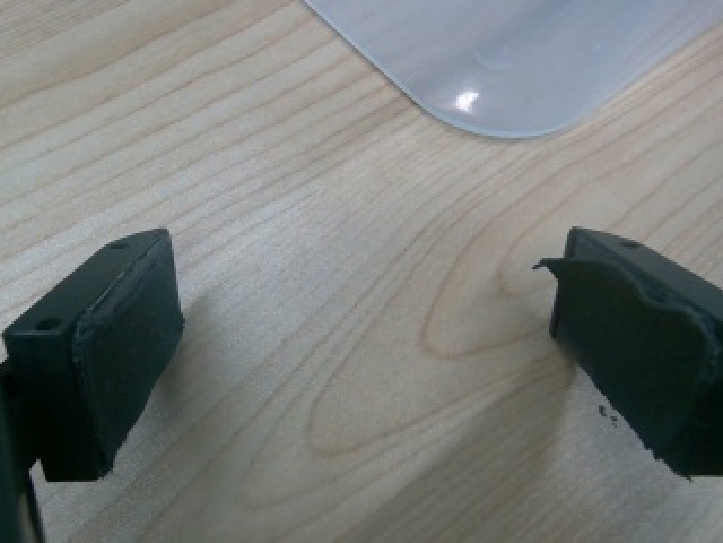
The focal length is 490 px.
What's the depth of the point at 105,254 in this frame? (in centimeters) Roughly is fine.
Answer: Looks like 8 cm.
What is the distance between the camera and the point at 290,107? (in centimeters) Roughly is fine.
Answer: Looks like 13 cm.
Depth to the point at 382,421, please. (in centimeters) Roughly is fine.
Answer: The depth is 10 cm.
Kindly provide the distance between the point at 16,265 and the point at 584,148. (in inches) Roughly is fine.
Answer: About 5 in, straight-line.
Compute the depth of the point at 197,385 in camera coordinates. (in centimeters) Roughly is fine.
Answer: It's roughly 10 cm from the lens.
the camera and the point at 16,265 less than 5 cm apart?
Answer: no
